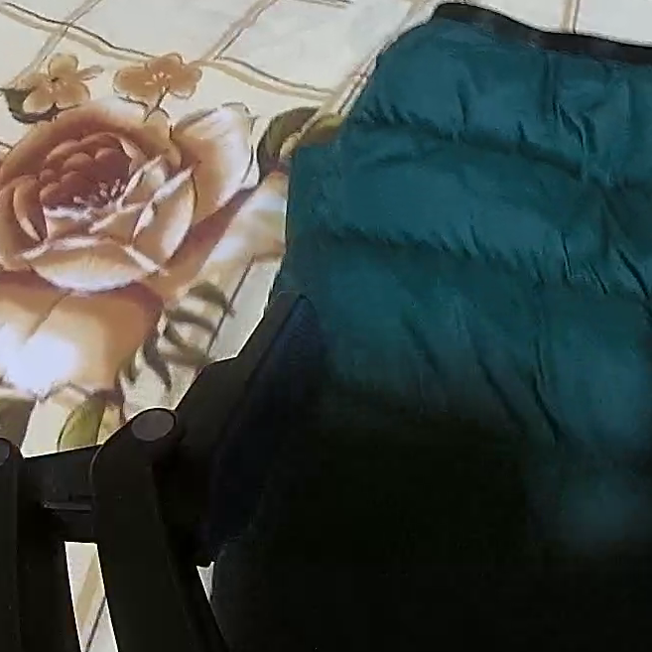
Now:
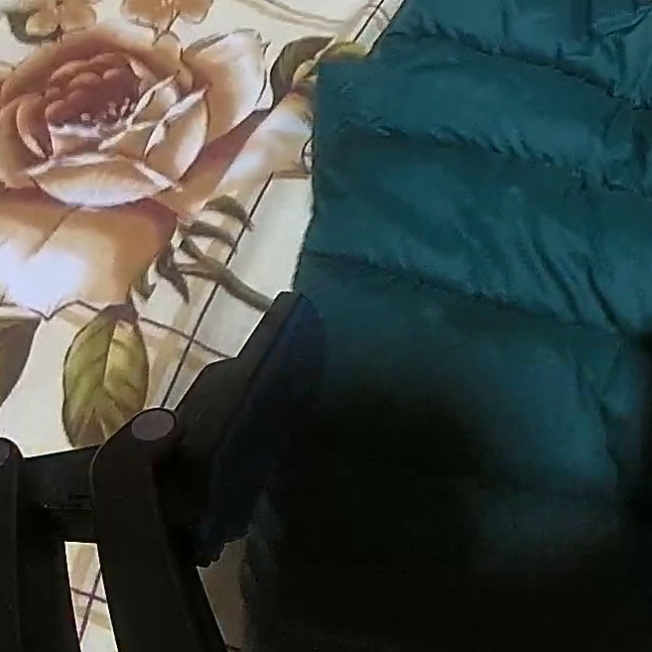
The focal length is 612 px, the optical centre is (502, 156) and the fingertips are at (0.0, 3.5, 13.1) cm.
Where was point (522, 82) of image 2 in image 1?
[482, 172]
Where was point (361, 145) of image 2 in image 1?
[325, 243]
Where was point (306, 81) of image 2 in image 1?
[288, 160]
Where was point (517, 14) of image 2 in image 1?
[478, 95]
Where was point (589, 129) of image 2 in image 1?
[550, 221]
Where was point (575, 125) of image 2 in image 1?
[534, 218]
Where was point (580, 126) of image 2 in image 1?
[539, 218]
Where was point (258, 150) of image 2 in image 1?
[241, 233]
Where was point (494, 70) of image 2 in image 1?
[453, 160]
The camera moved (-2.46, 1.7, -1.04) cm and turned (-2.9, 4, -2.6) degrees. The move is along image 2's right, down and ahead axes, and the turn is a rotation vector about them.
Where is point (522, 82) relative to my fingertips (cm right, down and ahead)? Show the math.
In image 1: (482, 172)
Lens distortion: small
Without the rotation = (482, 172) rotated by (2.9, -4, 2.6) degrees = (439, 139)
Shift in x = 439 - 522 = -83 px
Pixels from centre = 439 - 502 = -63 px
Depth = (focal length · move right - pixels from centre · move ahead) / shift = (612 · (-2.46) - (-63) · (-1.04)) / (-83) = (-1505.52 - 65.52) / (-83) = -1571.04 / (-83) = 18.9 cm
Right of the camera = (x - centre x) · depth / focal length = (522 - 502) · 18.9 / 612 = 0.6 cm
Down from the camera = (y - centre y) · depth / focal length = (82 - 156) · 18.9 / 612 = -2.3 cm
Offset = (right, down, depth) - fingertips = (0.6, -2.3, 18.9) - (0.0, 3.5, 13.1) = (0.6, -5.8, 5.8) cm
Would closing now pinch that exact spot? no
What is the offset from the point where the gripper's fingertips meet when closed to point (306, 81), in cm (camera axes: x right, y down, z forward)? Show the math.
In image 1: (288, 160)
Lens distortion: small
Without the rotation = (288, 160) rotated by (2.9, -4, 2.6) degrees = (239, 118)
Shift in x = 239 - 306 = -67 px
Pixels from centre = 239 - 502 = -263 px
Depth = (focal length · move right - pixels from centre · move ahead) / shift = (612 · (-2.46) - (-263) · (-1.04)) / (-67) = (-1505.52 - 273.52) / (-67) = -1779.04 / (-67) = 26.6 cm
Right of the camera ≈ -8.9 cm
Down from the camera ≈ -3.4 cm
Offset = (right, down, depth) - fingertips = (-8.9, -3.4, 26.6) - (0.0, 3.5, 13.1) = (-8.9, -6.9, 13.5) cm
Would closing now pinch that exact spot? no
